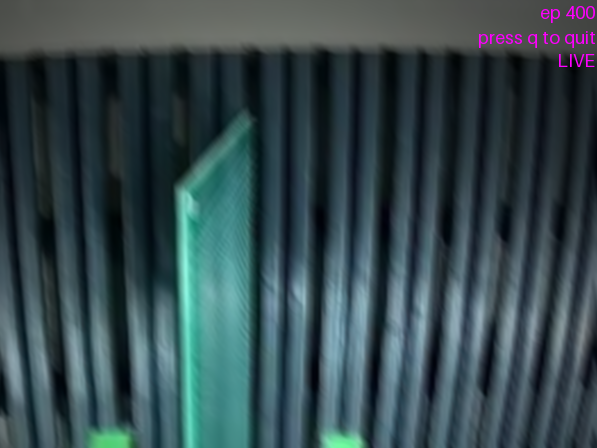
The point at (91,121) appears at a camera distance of 17.5 cm.
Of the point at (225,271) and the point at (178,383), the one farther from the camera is the point at (178,383).
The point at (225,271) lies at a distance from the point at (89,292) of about 4.3 cm.
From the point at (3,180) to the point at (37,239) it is 1.6 cm.
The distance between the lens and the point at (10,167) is 17.7 cm.
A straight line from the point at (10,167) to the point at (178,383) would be 6.7 cm long.
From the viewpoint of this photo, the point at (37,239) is 18.0 cm away.
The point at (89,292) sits 18.8 cm from the camera.
